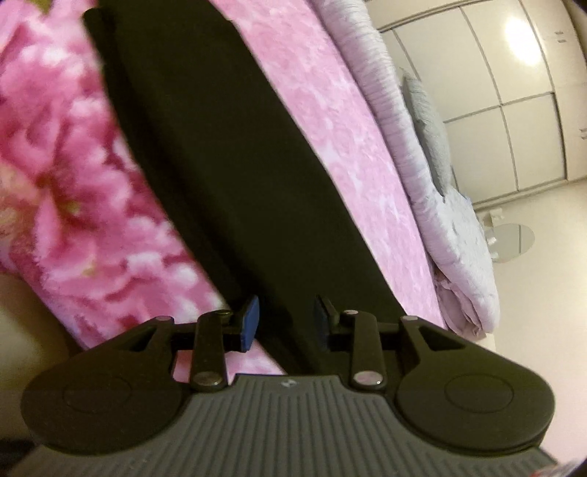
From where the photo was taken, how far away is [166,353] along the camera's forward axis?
0.229 ft

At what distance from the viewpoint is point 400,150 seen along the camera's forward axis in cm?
77.7

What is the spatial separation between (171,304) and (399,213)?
67.9cm

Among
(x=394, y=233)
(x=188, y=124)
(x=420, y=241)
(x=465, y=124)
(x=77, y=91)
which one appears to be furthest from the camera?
(x=465, y=124)

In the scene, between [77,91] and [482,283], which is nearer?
[77,91]

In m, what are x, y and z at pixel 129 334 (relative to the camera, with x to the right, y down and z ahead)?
(-0.054, 0.033, 0.077)

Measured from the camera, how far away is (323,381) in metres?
0.06

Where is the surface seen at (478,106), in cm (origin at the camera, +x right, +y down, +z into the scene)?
(141.8, -98.3, 154.5)

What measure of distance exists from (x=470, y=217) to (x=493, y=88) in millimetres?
1135

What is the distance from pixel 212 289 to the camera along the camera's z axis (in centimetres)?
15.0

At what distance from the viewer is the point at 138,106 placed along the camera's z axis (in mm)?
121

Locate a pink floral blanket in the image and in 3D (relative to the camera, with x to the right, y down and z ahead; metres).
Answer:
(66, 191), at (-0.103, -0.021, 0.095)

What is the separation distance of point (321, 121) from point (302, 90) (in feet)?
0.19

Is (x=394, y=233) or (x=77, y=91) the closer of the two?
(x=77, y=91)

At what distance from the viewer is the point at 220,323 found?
3.65 inches

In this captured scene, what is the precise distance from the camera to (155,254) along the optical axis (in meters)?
0.13

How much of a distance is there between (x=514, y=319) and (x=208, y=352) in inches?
68.62

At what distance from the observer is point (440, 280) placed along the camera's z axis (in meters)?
1.00
